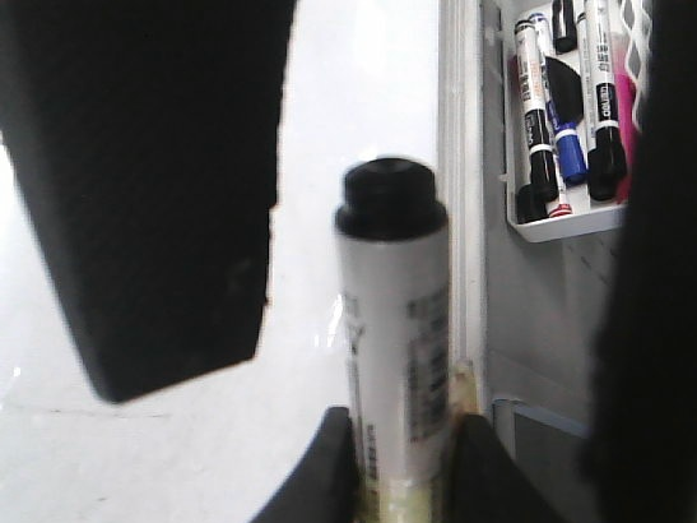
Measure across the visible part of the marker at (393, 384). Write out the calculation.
Actual size ≈ 1.5 cm
Edge pixels: (350, 385), (449, 384)
Size in the image = √((449 − 350)² + (385 − 384)²) = 99 px
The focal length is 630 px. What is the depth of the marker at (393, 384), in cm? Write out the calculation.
Distance from the camera = focal length × actual size / size in the image = 630 × 1.5 / 99 = 9.5 cm
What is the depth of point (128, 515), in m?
0.187
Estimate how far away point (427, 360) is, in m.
0.092
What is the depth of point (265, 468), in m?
0.199
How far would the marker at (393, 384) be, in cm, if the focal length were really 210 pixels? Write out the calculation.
Distance from the camera = focal length × actual size / size in the image = 210 × 1.5 / 99 = 3.2 cm
